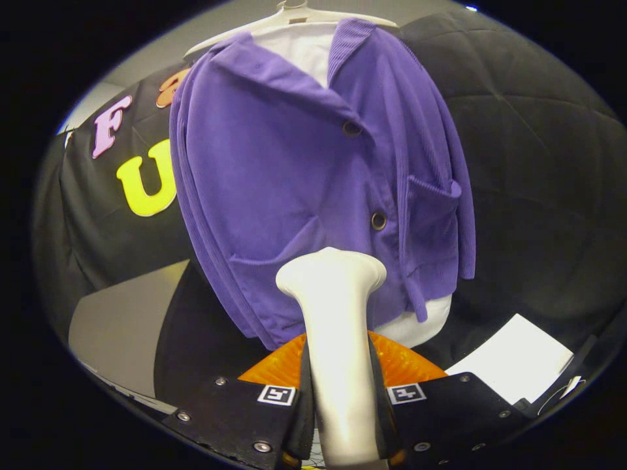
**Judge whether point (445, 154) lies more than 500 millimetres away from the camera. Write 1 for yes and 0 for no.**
0

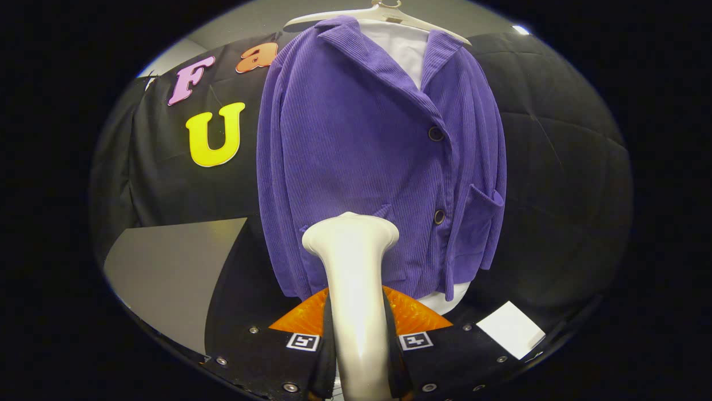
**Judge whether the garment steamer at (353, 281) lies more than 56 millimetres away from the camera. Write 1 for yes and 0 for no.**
1

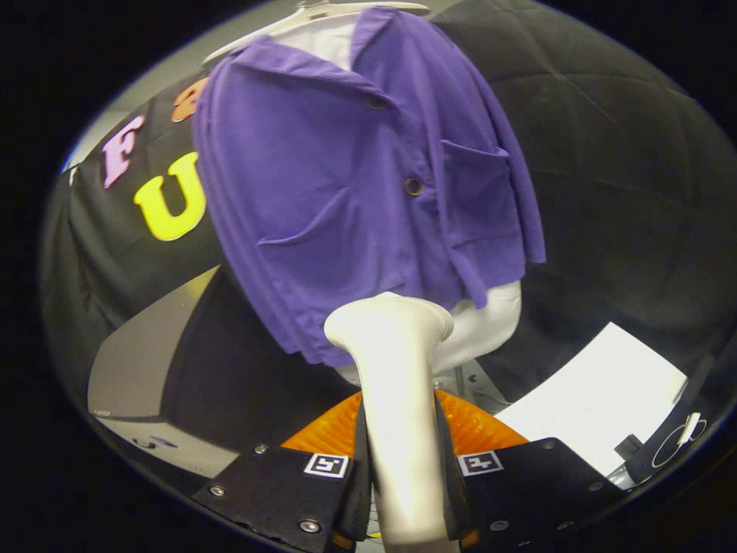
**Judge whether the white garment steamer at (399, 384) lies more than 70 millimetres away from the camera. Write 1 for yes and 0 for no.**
1

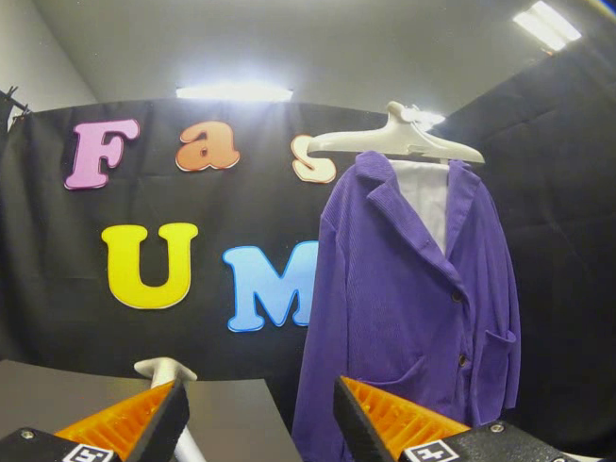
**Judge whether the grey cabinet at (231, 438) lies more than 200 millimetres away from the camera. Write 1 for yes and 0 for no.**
1

